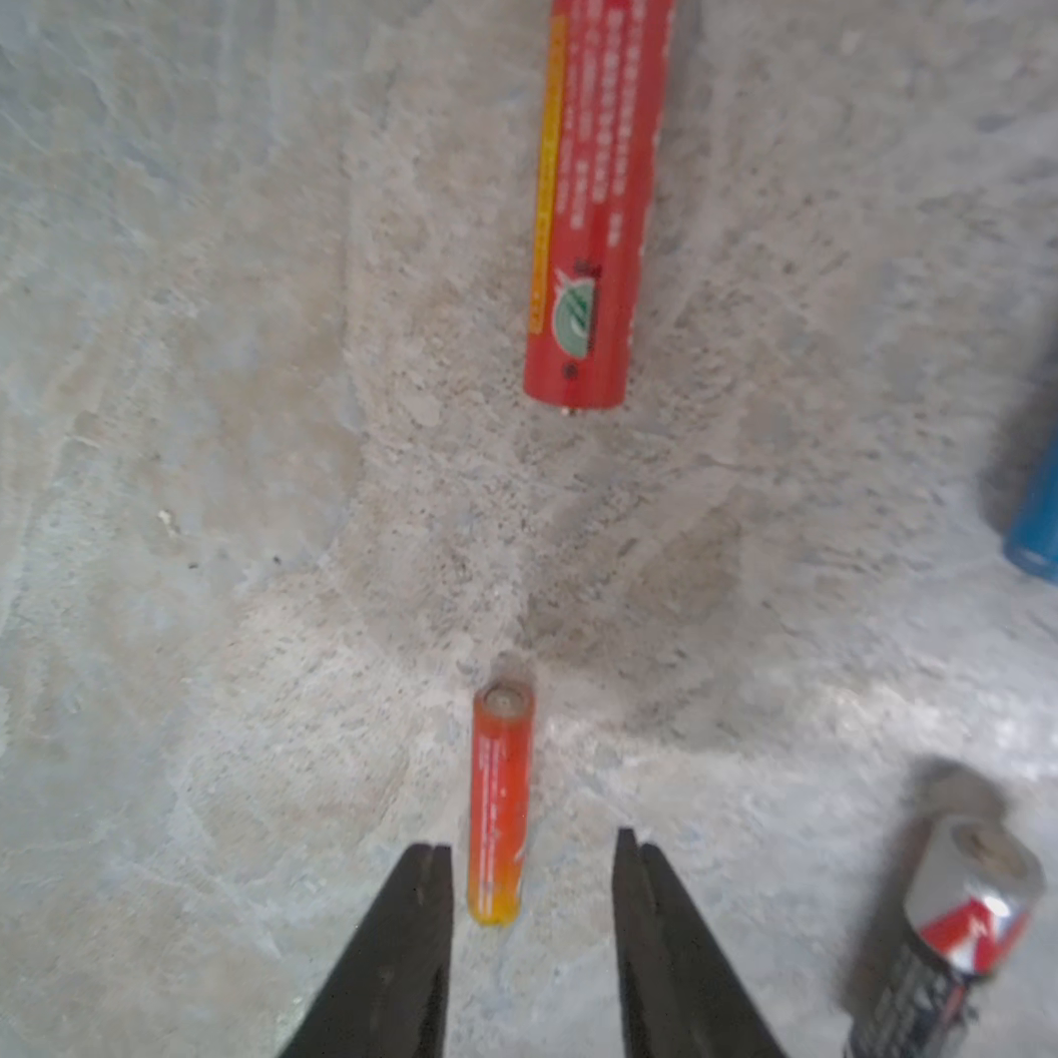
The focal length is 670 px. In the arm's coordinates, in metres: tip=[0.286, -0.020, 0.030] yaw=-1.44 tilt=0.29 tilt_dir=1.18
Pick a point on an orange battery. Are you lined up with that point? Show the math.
Orange battery: pixel (505, 704)
Going straight down, the gripper lands at: (570, 757)
Gap right in the picture ≈ -0.011 m
Gap up in the picture ≈ 0.010 m
Picture right, in the arm's axes = (cos(yaw), sin(yaw)) = (cos(-1.44), sin(-1.44)) = (0.130, -0.991)
Picture up, in the arm's axes = (-sin(yaw), cos(yaw)) = (0.991, 0.130)
Move = gap right · picture right + gap up · picture up = -0.011 · (0.130, -0.991) + 0.010 · (0.991, 0.130) = (0.008, 0.012) m
Goal = tip + move = (0.286, -0.020) + (0.008, 0.012) = (0.294, -0.008) m
Length of the move = √(0.008² + 0.012²) = 0.014 m
Lined up (within 0.02 m)? 0.014 < 0.02, so yes
